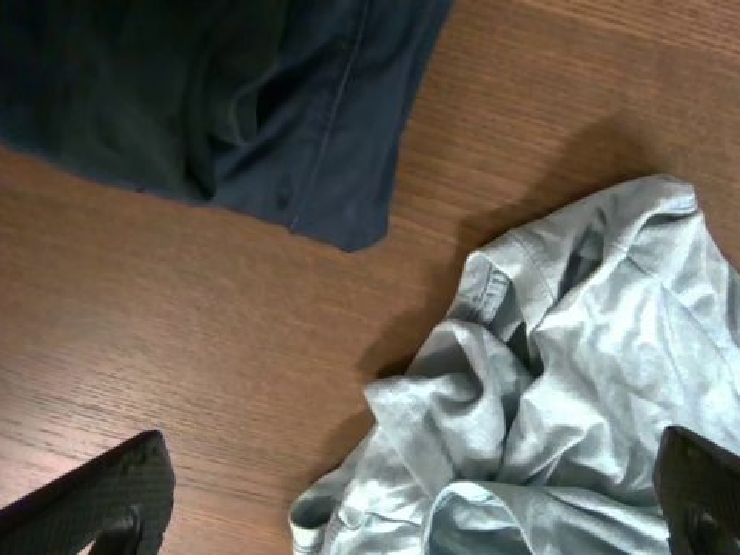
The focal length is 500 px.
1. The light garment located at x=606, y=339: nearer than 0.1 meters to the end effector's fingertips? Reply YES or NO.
NO
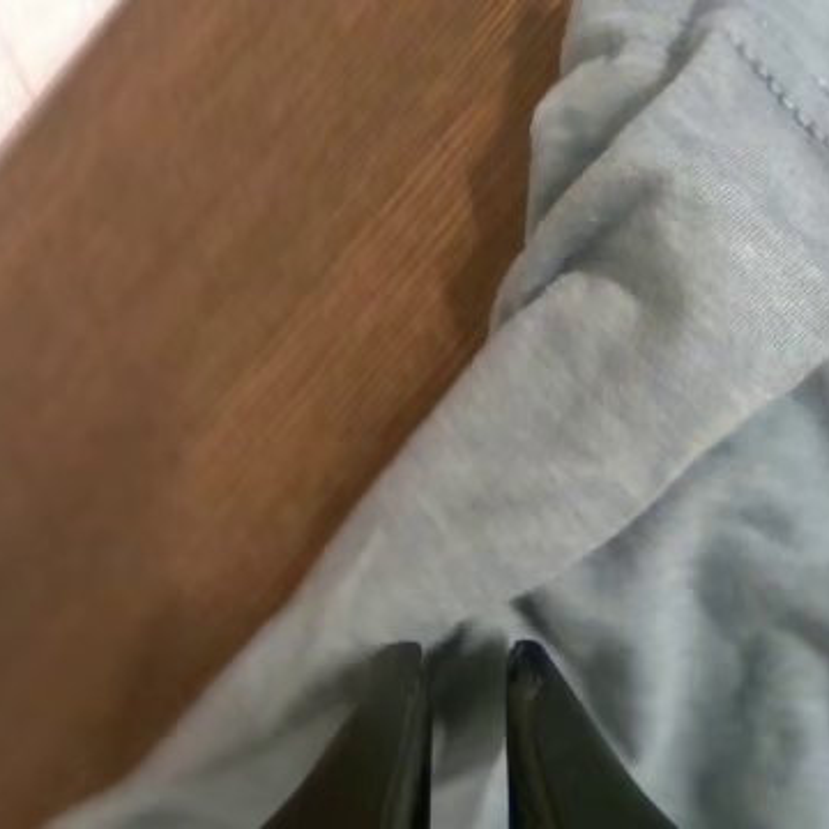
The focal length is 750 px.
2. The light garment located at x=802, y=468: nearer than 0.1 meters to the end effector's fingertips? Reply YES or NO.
YES
